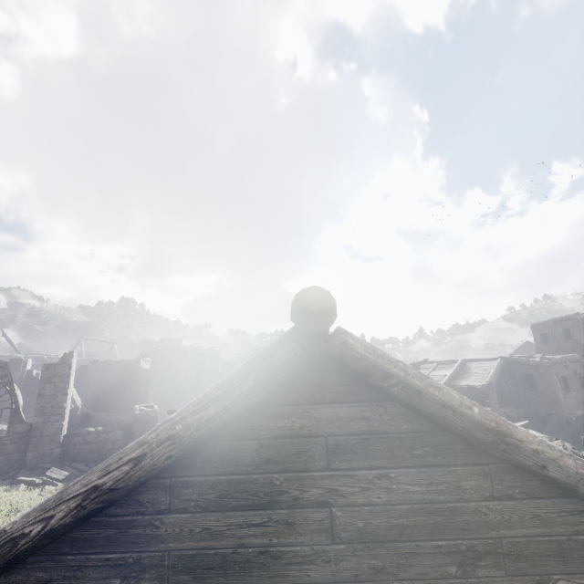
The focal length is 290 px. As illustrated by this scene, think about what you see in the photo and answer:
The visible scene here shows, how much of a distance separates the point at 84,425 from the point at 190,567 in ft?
81.1

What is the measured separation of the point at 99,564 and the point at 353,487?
7.92 feet

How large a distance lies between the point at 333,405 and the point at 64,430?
64.6 feet

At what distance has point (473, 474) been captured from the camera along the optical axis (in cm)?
271

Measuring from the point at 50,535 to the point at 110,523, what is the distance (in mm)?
491

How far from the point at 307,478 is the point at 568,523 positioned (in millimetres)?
2374

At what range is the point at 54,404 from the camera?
1587 centimetres

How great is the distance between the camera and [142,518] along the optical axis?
2709 mm

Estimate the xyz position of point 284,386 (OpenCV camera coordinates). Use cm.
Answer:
(-8, 92, 286)

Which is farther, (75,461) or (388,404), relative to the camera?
(75,461)

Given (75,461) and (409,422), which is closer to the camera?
(409,422)

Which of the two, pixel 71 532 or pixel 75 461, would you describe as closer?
pixel 71 532

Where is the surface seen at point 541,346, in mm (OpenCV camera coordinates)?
(22022, 4791, 25766)

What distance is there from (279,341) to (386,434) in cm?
135

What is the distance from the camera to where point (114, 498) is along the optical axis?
8.77 ft

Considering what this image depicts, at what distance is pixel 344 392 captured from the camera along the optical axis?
9.41 feet

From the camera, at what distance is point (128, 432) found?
17.3 m

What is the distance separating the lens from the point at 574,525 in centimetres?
262

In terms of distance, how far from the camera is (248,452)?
9.16ft

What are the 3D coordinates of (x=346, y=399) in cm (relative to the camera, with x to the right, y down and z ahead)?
(53, 105, 286)

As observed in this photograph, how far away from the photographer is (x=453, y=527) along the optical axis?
2639 mm
